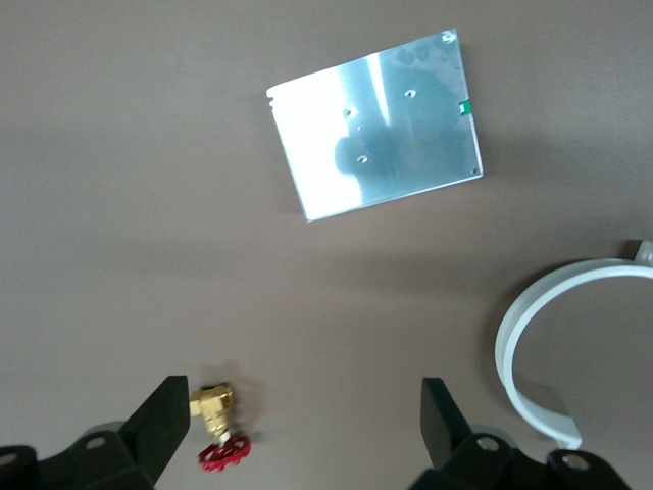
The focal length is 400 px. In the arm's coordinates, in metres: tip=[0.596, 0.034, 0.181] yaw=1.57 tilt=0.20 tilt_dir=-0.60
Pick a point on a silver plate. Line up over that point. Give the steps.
Silver plate: pixel (378, 127)
Where the gripper would land: (341, 267)
Offset right in the image ≈ 0.030 m
Offset up in the image ≈ 0.114 m
Image right, in the arm's axes = (cos(yaw), sin(yaw)) = (cos(1.57), sin(1.57)) = (0.001, 1.000)
Image up, in the arm's axes = (-sin(yaw), cos(yaw)) = (-1.000, 0.001)
Move = offset right × image right + offset up × image up = 0.030 × (0.001, 1.000) + 0.114 × (-1.000, 0.001) = (-0.114, 0.030) m
Target = tip + move = (0.596, 0.034) + (-0.114, 0.030) = (0.482, 0.064) m
Distance to move = √((-0.114)² + 0.030²) = 0.118 m
Lined up already (within 0.02 m)? 0.118 ≥ 0.02, so no
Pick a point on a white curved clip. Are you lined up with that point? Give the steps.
White curved clip: pixel (558, 426)
Where the gripper would land: (341, 267)
Offset right in the image ≈ 0.190 m
Offset up in the image ≈ -0.140 m
Image right, in the arm's axes = (cos(yaw), sin(yaw)) = (cos(1.57), sin(1.57)) = (0.001, 1.000)
Image up, in the arm's axes = (-sin(yaw), cos(yaw)) = (-1.000, 0.001)
Move = offset right × image right + offset up × image up = 0.190 × (0.001, 1.000) + (-0.140) × (-1.000, 0.001) = (0.140, 0.190) m
Target = tip + move = (0.596, 0.034) + (0.140, 0.190) = (0.736, 0.224) m
Distance to move = √(0.140² + 0.190²) = 0.236 m
Lined up (within 0.02 m)? 0.236 ≥ 0.02, so no
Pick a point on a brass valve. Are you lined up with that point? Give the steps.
Brass valve: pixel (211, 403)
Where the gripper would land: (341, 267)
Offset right in the image ≈ -0.127 m
Offset up in the image ≈ -0.134 m
Image right, in the arm's axes = (cos(yaw), sin(yaw)) = (cos(1.57), sin(1.57)) = (0.001, 1.000)
Image up, in the arm's axes = (-sin(yaw), cos(yaw)) = (-1.000, 0.001)
Move = offset right × image right + offset up × image up = -0.127 × (0.001, 1.000) + (-0.134) × (-1.000, 0.001) = (0.134, -0.127) m
Target = tip + move = (0.596, 0.034) + (0.134, -0.127) = (0.730, -0.093) m
Distance to move = √(0.134² + (-0.127)²) = 0.185 m
Lined up (within 0.02 m)? 0.185 ≥ 0.02, so no
